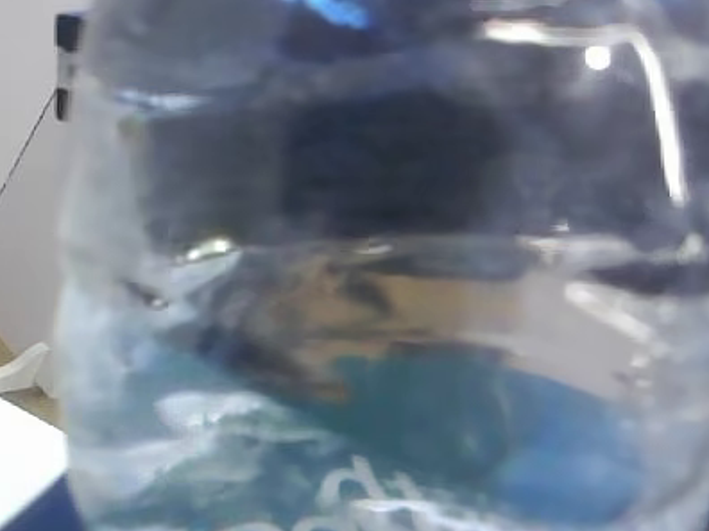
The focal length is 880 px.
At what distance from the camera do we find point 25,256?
1.90 metres

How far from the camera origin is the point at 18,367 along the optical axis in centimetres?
182.4

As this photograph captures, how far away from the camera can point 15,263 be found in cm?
191.8

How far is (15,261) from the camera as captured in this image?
1.92 m

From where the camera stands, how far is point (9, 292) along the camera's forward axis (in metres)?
1.93

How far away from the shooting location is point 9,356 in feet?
6.28
